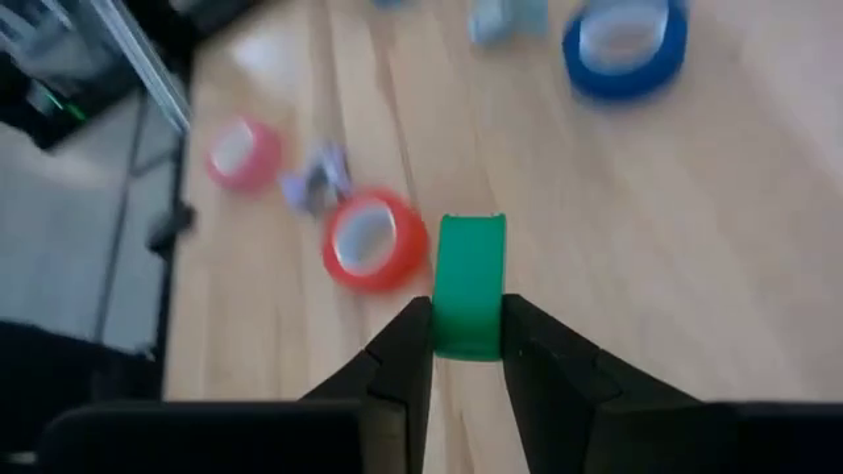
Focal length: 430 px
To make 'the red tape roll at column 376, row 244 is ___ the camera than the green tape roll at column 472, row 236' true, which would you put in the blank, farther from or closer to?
Farther from
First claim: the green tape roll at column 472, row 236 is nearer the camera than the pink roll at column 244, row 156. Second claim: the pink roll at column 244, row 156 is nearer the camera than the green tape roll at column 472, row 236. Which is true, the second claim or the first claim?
The first claim
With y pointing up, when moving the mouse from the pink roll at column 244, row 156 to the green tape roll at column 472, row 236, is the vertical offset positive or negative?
Negative
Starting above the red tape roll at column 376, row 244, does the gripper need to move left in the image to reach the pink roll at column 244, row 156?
Yes
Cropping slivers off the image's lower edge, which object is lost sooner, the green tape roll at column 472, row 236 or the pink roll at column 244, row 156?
The green tape roll
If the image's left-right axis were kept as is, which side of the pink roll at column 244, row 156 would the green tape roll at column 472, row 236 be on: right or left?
Right
